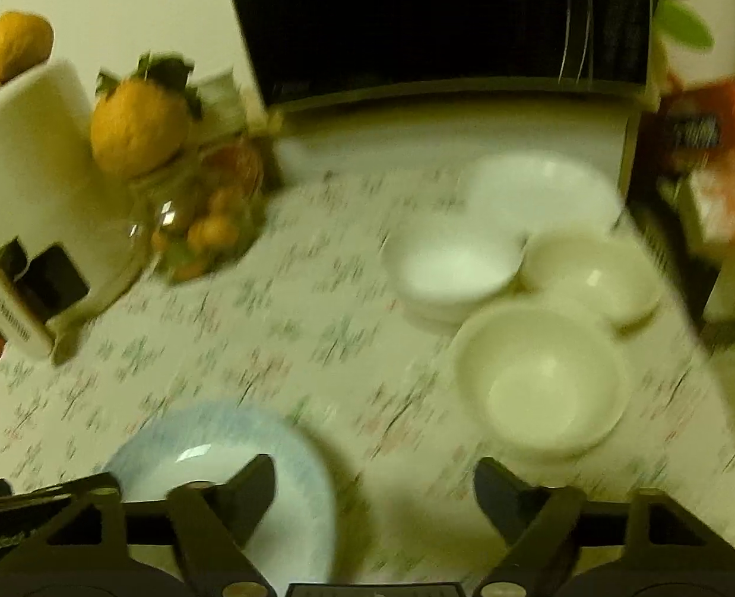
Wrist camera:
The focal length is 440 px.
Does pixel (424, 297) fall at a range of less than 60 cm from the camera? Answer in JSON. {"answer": true}
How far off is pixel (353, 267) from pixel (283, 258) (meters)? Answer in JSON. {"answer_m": 0.078}
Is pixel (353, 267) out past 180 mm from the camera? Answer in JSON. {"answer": true}
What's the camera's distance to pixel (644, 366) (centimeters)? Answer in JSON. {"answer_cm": 28.6}
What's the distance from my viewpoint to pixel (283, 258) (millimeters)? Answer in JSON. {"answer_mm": 445}
